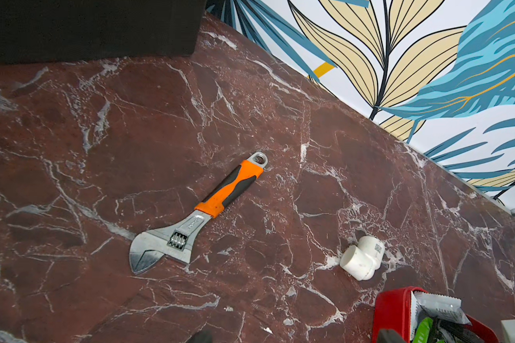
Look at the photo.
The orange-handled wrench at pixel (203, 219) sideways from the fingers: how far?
0.100 meters to the left

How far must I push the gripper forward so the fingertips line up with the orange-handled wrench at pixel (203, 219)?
around 0.189 meters

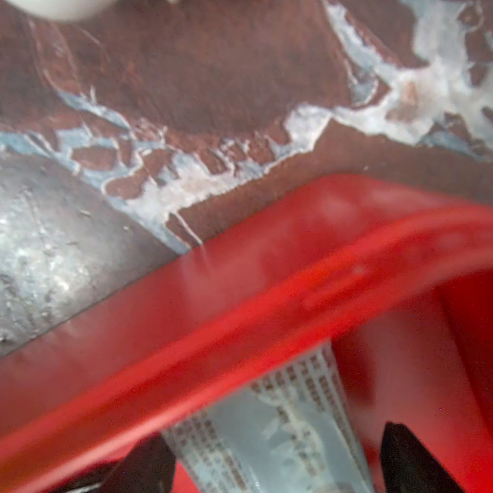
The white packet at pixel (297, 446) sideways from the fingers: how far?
0.005 meters to the right

